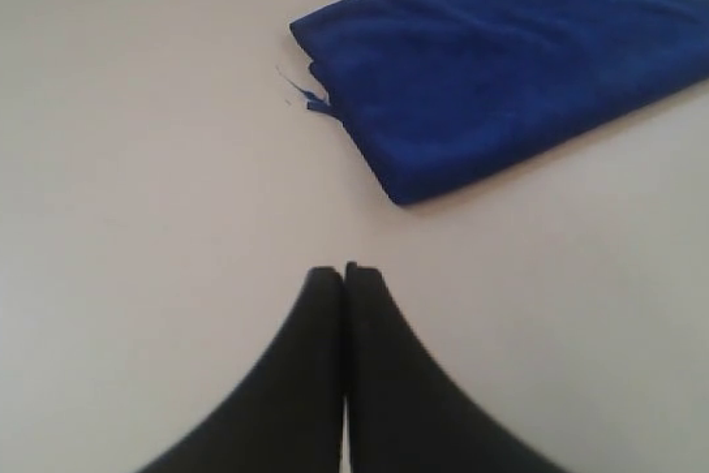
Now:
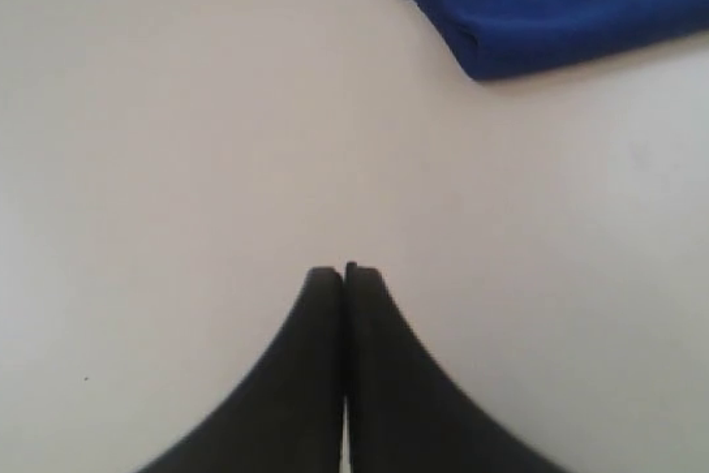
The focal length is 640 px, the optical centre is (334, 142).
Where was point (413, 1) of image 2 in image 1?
[339, 122]
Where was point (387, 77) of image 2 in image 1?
[322, 208]
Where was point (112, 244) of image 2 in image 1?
[108, 412]
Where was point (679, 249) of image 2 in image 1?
[560, 361]
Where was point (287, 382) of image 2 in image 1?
on the gripper
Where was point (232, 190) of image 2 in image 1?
[203, 345]
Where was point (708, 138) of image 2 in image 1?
[582, 249]
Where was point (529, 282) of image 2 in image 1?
hidden
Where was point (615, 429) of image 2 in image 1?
out of view
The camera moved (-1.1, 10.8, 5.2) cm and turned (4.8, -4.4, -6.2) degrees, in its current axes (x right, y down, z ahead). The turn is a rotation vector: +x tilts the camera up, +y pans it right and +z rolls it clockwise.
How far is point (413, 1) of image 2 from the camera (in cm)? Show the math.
Match in image 1: (339, 122)
Lens distortion: small
Without the rotation = (339, 122) rotated by (-4.8, 4.4, 6.2) degrees = (387, 179)
Shift in y = 179 - 1 = 178 px
Pixels from centre = 179 - 142 = 37 px
Depth = (focal length * move down - pixels from centre * move ahead) / shift = (640 * 10.8 - 37 * 5.2) / 178 = (6912 - 192.4) / 178 = 6719.6 / 178 = 37.8 cm
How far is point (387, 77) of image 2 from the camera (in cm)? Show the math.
Match in image 1: (322, 208)
Lens distortion: small
Without the rotation = (322, 208) rotated by (-4.8, 4.4, 6.2) degrees = (361, 264)
Shift in y = 264 - 77 = 187 px
Pixels from centre = 264 - 142 = 122 px
Depth = (focal length * move down - pixels from centre * move ahead) / shift = (640 * 10.8 - 122 * 5.2) / 187 = (6912 - 634.4) / 187 = 6277.6 / 187 = 33.6 cm
